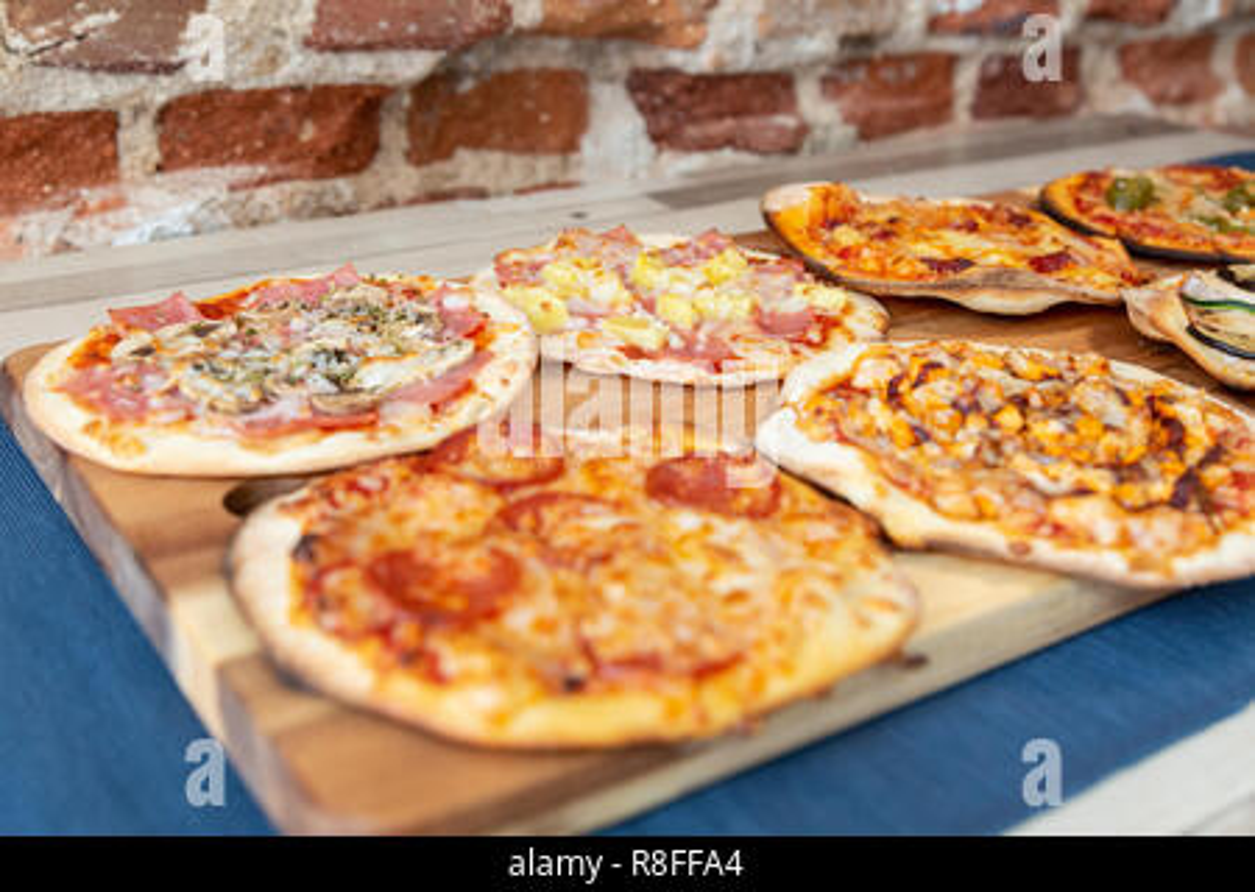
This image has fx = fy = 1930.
The z-distance from the camera to the red brick at pixel <274, 129> is 5.2 feet.
